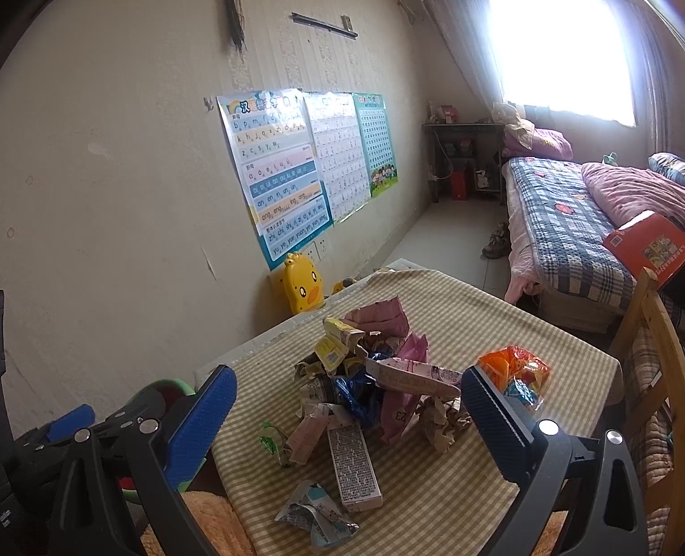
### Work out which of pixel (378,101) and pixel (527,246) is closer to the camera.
pixel (527,246)

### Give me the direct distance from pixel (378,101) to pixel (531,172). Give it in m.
0.936

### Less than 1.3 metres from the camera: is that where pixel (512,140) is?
Nope

